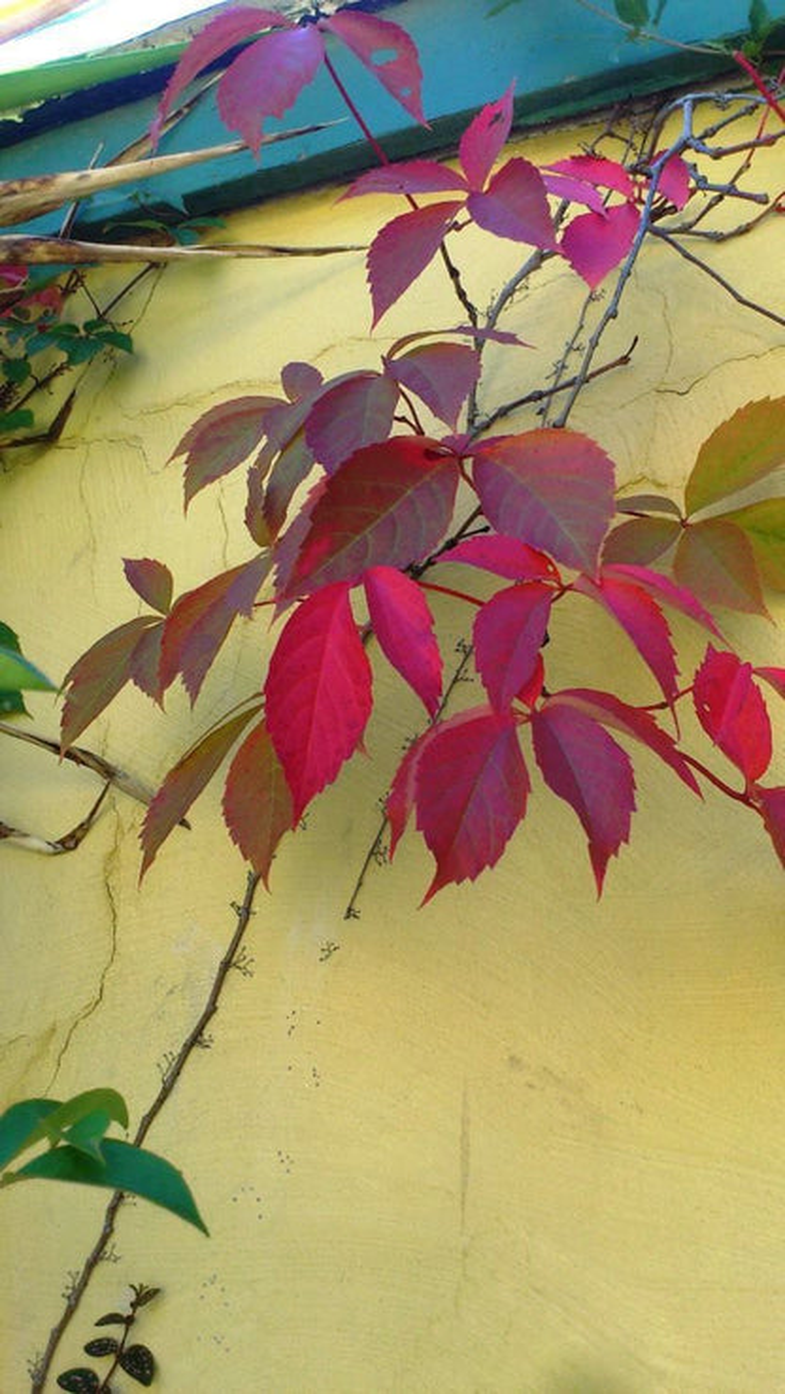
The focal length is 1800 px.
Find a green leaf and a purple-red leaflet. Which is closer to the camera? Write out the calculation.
Green leaf: pixel (121, 1176), depth ≈ 63.3 cm
Purple-red leaflet: pixel (317, 693), depth ≈ 71.8 cm
Comparison: 63.3 < 71.8
Answer: green leaf
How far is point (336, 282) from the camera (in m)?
1.059
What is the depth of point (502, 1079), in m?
0.794
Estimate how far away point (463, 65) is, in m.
1.054
